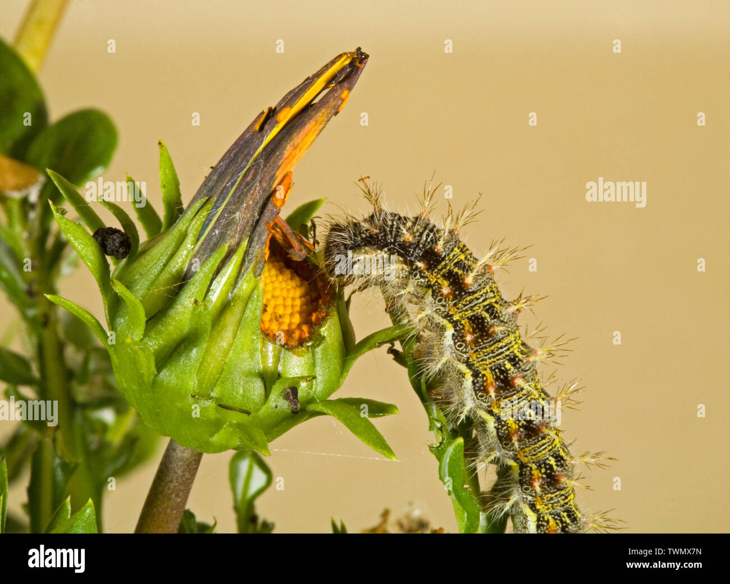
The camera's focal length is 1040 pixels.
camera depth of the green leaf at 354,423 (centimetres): 6.1
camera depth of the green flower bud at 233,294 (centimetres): 6.2
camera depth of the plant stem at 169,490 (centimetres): 6.6
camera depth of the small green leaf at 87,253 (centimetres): 6.1
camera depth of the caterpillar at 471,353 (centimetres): 7.7
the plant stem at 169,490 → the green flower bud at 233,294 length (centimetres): 1.4
